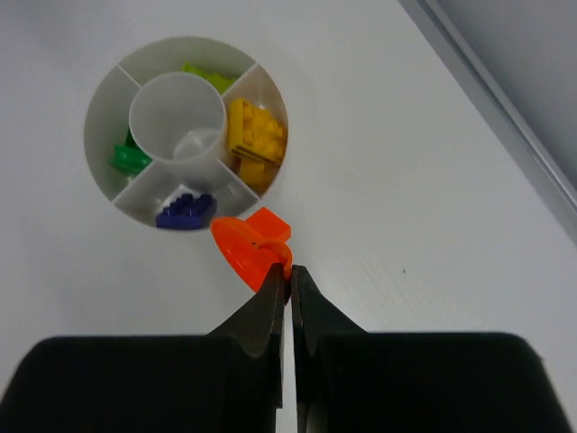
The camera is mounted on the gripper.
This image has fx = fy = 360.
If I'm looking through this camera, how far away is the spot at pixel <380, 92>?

about 36 centimetres

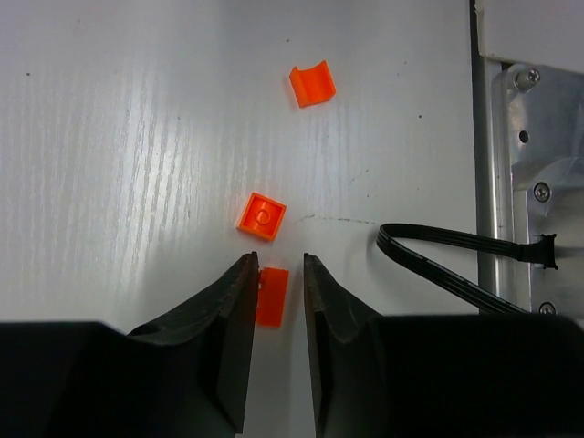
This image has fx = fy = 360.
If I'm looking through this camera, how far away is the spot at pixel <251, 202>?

about 15 centimetres

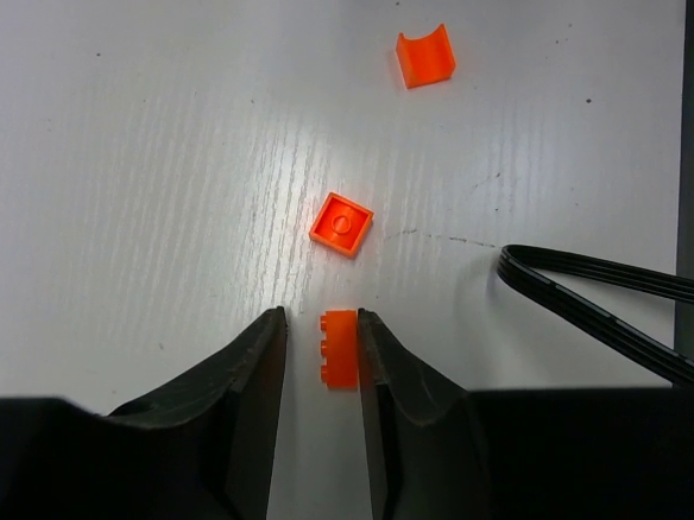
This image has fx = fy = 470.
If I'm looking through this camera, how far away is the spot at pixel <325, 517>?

about 15 centimetres

